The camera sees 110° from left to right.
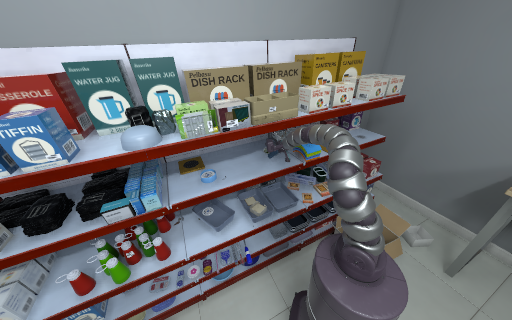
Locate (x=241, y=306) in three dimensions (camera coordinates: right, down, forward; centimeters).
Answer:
(-10.9, 110.6, 136.0)

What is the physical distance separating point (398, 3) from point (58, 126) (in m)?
2.753

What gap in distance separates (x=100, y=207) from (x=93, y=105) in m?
0.508

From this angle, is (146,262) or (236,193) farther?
(236,193)

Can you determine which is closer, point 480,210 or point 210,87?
point 210,87

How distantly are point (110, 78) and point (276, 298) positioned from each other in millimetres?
1772

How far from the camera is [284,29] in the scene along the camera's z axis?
1.397 meters

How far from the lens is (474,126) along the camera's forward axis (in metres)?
1.510

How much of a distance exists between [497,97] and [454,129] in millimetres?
328

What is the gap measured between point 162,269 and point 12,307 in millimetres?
614

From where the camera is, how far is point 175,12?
1.085 metres

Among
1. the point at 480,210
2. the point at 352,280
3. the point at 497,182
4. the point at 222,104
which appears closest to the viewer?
the point at 352,280

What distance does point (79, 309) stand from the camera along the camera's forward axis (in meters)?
0.919

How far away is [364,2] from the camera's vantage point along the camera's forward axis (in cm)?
158.3

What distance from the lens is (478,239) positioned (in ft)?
4.082

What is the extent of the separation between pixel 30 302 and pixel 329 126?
1.676m

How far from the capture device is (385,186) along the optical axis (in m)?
2.334

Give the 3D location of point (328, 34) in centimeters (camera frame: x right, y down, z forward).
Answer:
(63.3, -109.5, 157.2)

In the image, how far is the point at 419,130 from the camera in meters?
1.863

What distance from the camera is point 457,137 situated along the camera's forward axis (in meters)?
1.620

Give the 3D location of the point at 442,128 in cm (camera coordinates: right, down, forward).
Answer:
(175.6, -29.7, 169.7)

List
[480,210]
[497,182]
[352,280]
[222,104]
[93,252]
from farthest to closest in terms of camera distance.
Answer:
1. [480,210]
2. [497,182]
3. [93,252]
4. [222,104]
5. [352,280]
